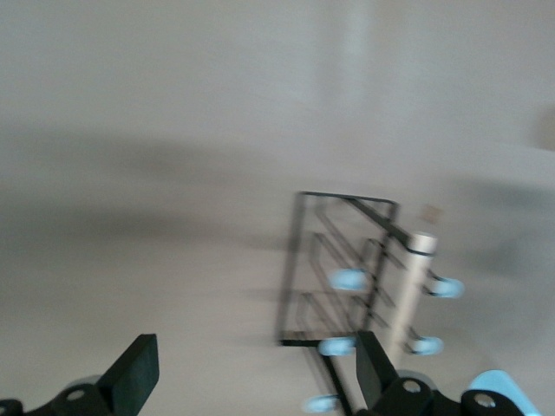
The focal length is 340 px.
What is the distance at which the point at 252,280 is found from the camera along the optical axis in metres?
0.460

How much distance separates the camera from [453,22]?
1.303ft

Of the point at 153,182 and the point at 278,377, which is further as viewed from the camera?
the point at 278,377

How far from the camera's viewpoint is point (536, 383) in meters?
0.598

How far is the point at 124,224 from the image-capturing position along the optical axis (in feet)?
1.350

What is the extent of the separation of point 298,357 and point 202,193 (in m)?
0.290

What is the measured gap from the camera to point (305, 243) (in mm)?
453

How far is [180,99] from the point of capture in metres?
0.379

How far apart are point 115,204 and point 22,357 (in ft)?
0.824

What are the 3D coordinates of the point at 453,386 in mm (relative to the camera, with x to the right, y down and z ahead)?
(297, 299, 571)

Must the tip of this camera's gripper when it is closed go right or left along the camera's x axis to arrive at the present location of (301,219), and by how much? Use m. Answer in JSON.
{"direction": "right", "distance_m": 0.038}

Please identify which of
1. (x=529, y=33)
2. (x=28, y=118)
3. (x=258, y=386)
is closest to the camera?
(x=28, y=118)

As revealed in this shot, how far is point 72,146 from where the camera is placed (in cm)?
37.7

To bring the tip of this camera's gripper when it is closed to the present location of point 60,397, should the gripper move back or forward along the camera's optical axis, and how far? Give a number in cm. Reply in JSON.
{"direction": "back", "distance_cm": 6.1}

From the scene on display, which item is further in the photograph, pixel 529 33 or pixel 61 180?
pixel 529 33

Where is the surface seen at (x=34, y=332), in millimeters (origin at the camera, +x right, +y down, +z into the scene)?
(-321, 158, 435)

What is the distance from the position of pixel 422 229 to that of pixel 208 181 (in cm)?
30.2

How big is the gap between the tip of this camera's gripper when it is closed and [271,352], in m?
0.366

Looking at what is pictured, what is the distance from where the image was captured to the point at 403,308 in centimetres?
25.5

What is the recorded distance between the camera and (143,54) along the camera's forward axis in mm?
361

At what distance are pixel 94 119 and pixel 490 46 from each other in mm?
480

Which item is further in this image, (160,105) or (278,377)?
(278,377)

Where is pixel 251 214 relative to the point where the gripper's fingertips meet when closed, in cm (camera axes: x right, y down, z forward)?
(-2.6, -5.9, 26.7)

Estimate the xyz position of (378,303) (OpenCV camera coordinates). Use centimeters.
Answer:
(14.5, 13.6, 49.5)

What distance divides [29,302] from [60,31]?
32.4 cm

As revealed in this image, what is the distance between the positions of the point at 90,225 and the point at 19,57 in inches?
7.50

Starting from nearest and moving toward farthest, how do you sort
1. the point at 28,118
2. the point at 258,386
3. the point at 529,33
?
the point at 28,118, the point at 529,33, the point at 258,386
